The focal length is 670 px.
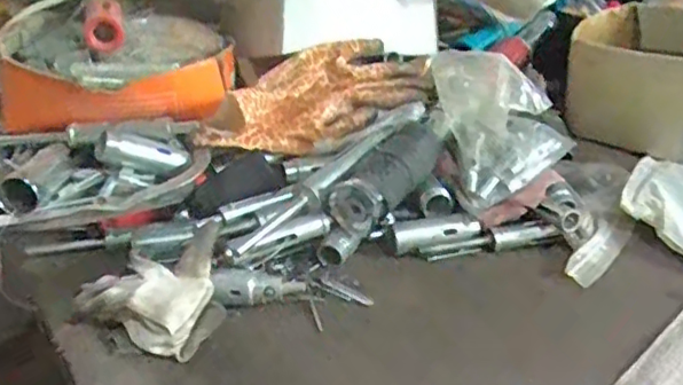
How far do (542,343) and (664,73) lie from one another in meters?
0.309

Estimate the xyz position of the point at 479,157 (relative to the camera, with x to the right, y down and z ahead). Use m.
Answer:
(0.111, -0.028, 0.540)

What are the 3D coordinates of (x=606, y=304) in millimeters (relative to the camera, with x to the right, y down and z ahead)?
(188, 79, 478)

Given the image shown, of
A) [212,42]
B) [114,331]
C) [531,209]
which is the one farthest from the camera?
[212,42]

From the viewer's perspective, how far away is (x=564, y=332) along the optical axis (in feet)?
1.500

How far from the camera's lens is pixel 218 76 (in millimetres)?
566

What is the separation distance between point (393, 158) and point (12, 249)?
28.4cm

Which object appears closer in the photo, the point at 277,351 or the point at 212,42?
the point at 277,351

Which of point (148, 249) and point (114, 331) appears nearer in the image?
point (114, 331)

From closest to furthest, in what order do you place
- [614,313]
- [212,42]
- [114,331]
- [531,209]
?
[114,331] → [614,313] → [531,209] → [212,42]

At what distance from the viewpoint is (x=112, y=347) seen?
415mm

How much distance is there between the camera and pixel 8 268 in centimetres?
48.7

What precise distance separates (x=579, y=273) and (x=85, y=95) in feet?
1.318

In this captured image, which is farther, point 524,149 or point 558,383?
point 524,149

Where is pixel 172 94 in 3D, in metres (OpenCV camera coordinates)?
(-0.134, -0.078, 0.535)

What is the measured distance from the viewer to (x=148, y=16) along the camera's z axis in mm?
623

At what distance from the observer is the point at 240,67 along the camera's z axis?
2.109 ft

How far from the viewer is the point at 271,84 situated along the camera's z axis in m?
0.571

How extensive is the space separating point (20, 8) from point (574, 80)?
20.36 inches

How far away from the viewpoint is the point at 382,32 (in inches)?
25.92

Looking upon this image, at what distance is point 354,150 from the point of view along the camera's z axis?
1.784ft

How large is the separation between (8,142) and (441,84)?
13.76 inches

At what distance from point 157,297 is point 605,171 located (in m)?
0.394
